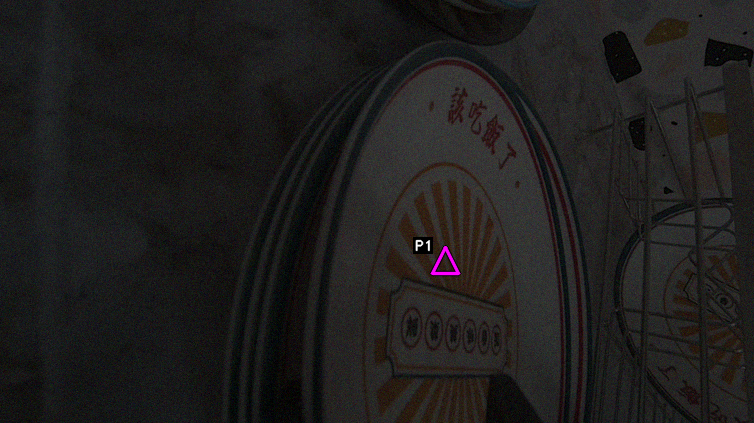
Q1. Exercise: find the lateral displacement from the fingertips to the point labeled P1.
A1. Right 1.8 centimeters.

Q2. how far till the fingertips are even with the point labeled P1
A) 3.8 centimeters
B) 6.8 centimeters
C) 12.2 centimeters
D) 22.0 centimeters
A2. B) 6.8 centimeters

